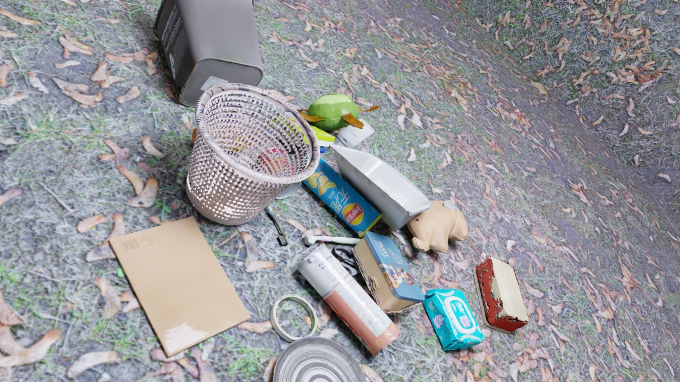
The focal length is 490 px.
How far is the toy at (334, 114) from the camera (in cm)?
121.1
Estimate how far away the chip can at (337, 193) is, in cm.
107.3
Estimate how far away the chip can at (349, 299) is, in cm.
90.0
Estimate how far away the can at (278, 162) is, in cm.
101.8
